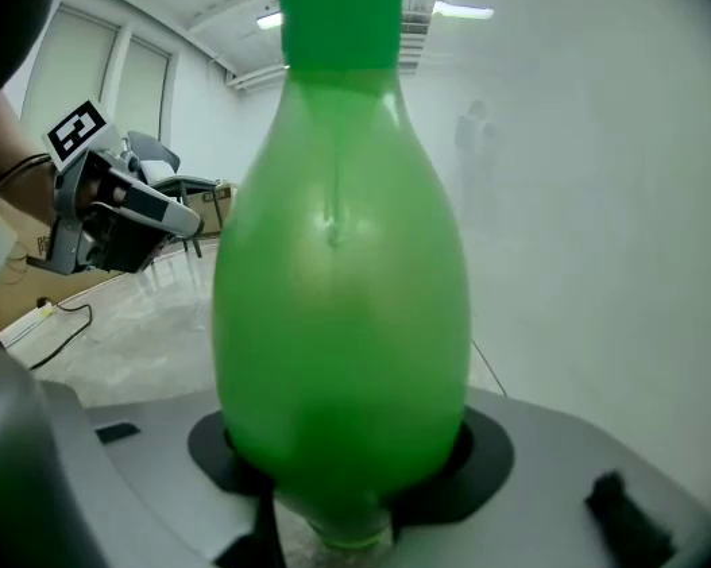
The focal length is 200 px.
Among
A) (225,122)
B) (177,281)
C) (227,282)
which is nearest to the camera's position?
(227,282)

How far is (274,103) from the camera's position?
261.6cm

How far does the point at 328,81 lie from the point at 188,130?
337.6 centimetres

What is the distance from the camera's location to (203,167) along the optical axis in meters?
2.21

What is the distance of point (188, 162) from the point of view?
1926mm

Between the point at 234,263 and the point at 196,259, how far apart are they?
1.09 metres

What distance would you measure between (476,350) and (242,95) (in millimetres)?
4832

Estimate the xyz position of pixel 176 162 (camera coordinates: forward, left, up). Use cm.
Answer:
(98.7, 125.9, 84.0)

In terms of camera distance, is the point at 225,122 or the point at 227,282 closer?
the point at 227,282

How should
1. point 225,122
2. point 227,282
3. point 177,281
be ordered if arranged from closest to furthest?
point 227,282 < point 177,281 < point 225,122

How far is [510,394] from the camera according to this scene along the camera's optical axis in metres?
0.16

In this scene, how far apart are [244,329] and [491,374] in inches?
9.94

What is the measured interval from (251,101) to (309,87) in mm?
4462

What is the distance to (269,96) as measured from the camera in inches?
101.46

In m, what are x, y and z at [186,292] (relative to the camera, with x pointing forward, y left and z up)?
(0.456, 0.458, -0.028)

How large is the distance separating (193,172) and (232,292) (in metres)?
3.24

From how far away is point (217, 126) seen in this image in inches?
89.97

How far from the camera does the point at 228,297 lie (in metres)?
0.10

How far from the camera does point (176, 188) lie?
0.78 meters

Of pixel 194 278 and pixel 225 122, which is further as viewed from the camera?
pixel 225 122

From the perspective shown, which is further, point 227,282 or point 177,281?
point 177,281

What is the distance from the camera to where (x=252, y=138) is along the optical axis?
2.82 metres

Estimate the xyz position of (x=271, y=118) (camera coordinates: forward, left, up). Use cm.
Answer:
(270.1, 142.4, 284.8)
